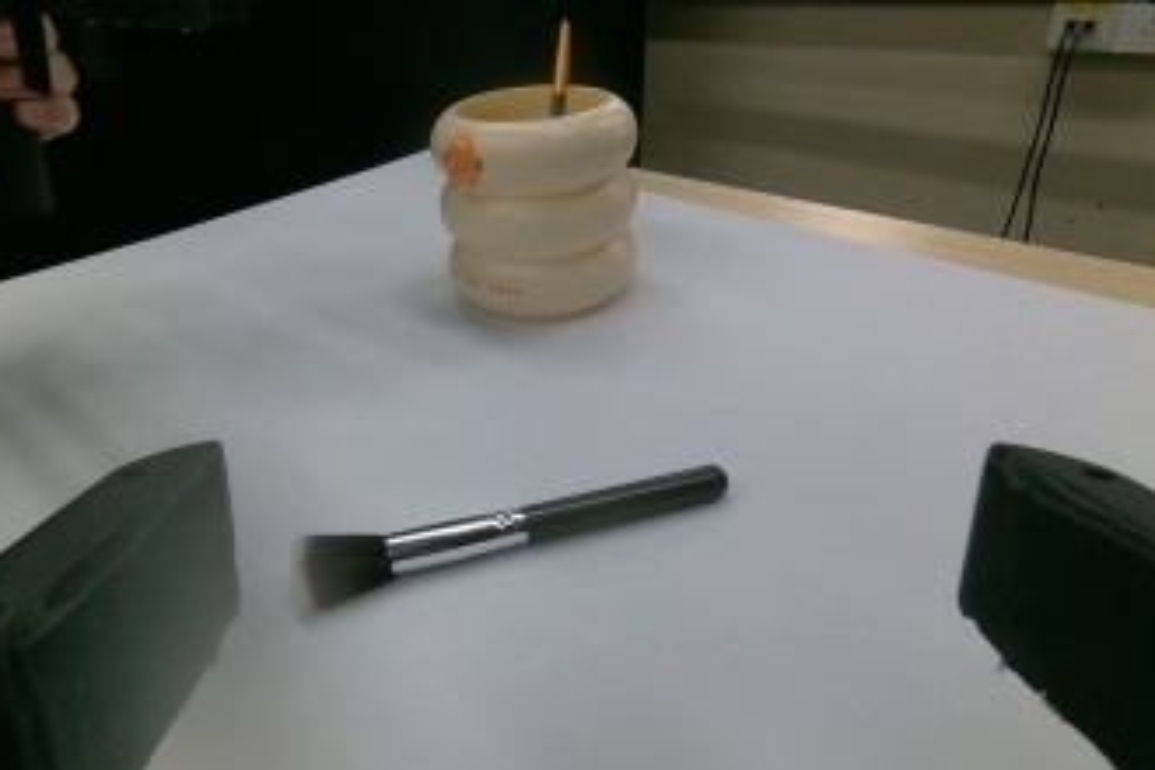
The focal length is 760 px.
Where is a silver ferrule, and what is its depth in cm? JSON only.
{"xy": [428, 547], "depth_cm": 24.8}
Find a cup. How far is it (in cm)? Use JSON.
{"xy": [540, 183], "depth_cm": 34.8}
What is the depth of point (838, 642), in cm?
21.3
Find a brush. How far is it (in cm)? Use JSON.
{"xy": [351, 561], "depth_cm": 24.1}
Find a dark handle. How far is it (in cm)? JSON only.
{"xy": [614, 505], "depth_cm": 25.7}
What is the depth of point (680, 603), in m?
0.230
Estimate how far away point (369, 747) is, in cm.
20.0
